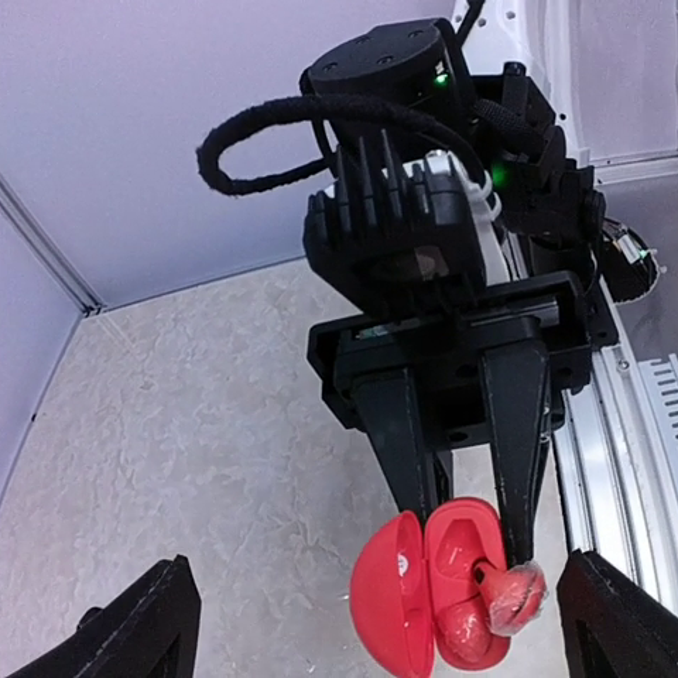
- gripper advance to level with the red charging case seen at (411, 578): 1 cm
